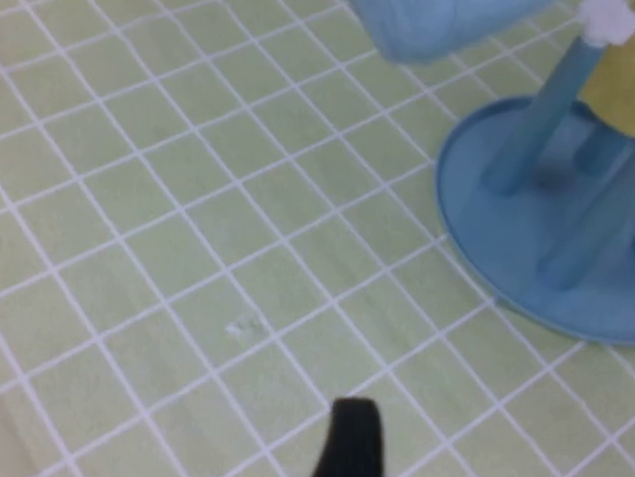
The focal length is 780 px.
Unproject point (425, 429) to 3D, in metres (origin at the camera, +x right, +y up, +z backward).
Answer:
(0.056, -0.100, -0.411)

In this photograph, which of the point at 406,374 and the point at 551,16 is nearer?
the point at 406,374

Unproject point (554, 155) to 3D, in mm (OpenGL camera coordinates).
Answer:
(160, 56, -537)

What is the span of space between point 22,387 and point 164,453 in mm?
78

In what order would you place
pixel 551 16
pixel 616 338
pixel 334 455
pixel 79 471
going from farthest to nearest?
pixel 551 16, pixel 616 338, pixel 79 471, pixel 334 455

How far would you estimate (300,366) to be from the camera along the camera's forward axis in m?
0.41

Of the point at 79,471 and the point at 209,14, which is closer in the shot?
the point at 79,471

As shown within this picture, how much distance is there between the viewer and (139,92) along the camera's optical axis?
49.9cm

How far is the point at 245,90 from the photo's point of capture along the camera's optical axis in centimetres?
51.5

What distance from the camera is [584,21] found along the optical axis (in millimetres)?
398

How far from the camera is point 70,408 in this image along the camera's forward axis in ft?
1.24

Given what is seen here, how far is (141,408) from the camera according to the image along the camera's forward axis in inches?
15.10

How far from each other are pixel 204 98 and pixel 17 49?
0.13 meters

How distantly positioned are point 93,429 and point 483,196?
0.913ft

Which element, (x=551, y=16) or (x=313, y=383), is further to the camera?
(x=551, y=16)

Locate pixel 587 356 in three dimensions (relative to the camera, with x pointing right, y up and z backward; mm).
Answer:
(155, -68, -460)

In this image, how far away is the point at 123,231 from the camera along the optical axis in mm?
438

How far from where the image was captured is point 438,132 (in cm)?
52.9

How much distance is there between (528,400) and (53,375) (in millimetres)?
254

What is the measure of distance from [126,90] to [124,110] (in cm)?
1.7

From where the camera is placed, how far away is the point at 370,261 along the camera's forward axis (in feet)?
1.51

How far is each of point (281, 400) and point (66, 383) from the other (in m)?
0.11

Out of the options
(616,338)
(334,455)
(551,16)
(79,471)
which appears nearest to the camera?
(334,455)
